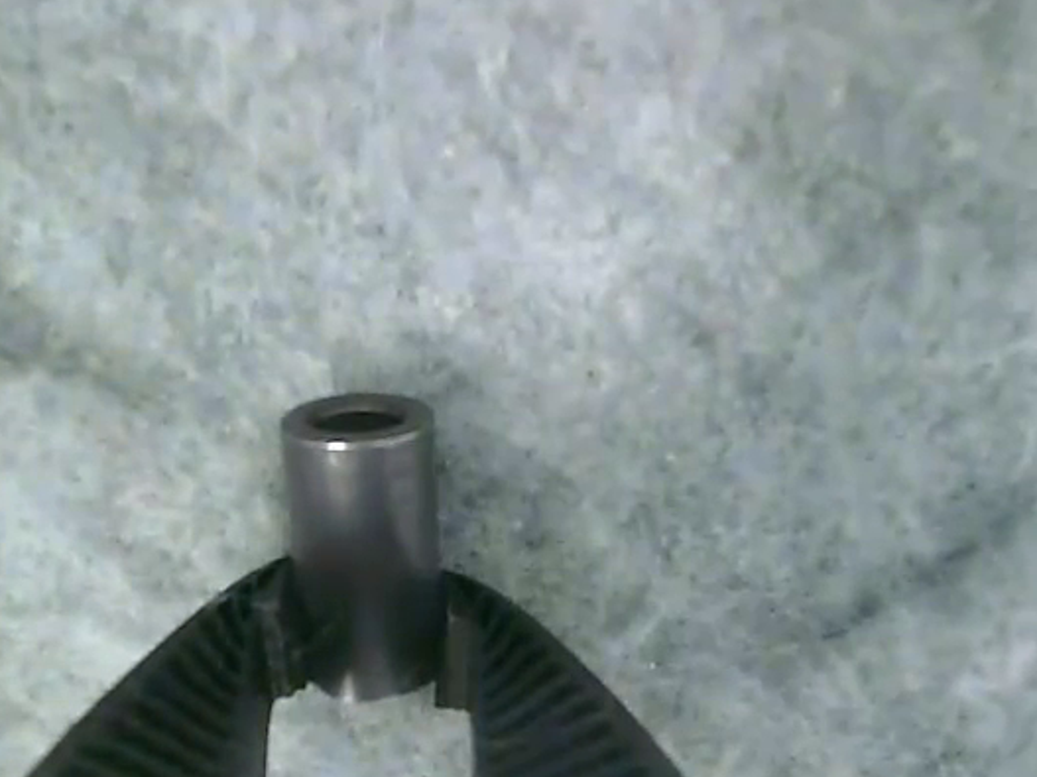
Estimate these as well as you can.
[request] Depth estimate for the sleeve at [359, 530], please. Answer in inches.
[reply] 4.0 inches.
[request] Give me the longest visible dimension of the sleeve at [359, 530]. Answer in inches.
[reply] 1.5 inches.
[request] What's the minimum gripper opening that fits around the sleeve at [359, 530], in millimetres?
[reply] 18 millimetres.
